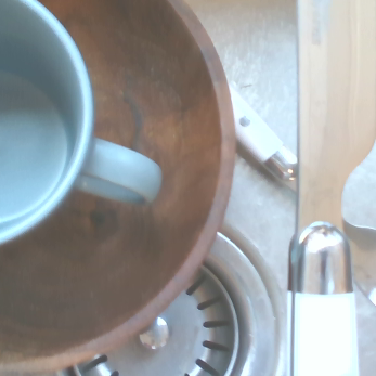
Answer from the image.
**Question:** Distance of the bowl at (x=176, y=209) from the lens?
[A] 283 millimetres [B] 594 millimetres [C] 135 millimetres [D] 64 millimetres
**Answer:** [A] 283 millimetres

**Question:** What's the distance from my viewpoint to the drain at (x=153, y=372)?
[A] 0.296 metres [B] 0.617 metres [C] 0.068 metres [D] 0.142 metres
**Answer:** [A] 0.296 metres

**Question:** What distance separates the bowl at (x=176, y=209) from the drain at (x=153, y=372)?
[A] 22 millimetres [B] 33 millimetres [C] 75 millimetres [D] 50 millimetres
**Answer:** [C] 75 millimetres

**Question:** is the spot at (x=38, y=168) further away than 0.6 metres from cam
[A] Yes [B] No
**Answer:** [B] No

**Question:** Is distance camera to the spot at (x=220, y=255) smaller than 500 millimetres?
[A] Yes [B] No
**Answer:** [A] Yes

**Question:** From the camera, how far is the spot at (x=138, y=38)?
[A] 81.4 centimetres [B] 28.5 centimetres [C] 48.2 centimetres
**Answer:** [B] 28.5 centimetres

